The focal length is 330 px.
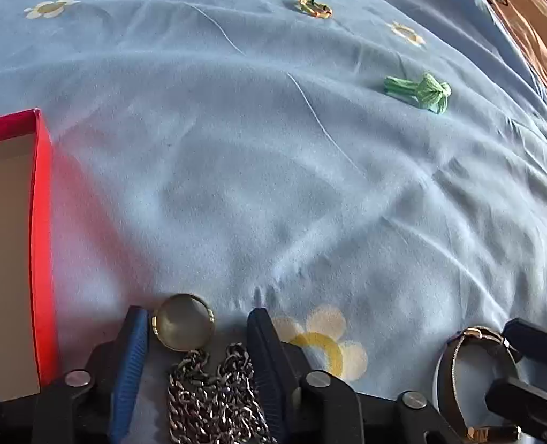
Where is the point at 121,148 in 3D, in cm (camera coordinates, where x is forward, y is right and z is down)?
(14.2, -7.0, -3.6)

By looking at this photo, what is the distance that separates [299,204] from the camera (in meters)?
0.15

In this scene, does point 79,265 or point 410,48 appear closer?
point 79,265

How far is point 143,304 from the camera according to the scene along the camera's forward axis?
114mm

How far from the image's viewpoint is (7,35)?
6.18 inches

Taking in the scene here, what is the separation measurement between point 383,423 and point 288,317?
63 mm

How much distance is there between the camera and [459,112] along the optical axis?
21.8 cm

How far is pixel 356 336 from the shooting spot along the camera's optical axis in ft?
0.42

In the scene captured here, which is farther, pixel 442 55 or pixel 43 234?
pixel 442 55

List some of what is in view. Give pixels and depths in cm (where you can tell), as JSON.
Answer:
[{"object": "round gold pendant", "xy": [183, 321], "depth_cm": 11.4}, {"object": "red box", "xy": [43, 224], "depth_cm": 10.5}, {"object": "silver chain necklace", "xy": [223, 411]}]

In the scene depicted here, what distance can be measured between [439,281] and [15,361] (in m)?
0.19

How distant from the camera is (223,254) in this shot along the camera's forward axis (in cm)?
13.1

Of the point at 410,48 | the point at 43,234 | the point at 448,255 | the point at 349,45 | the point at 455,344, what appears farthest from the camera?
the point at 410,48

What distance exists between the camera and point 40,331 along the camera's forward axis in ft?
0.27

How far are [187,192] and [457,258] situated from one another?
5.60 inches

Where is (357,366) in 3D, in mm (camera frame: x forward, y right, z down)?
(122, 36, 57)

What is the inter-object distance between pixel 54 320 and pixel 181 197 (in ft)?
0.24

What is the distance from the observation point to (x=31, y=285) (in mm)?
82
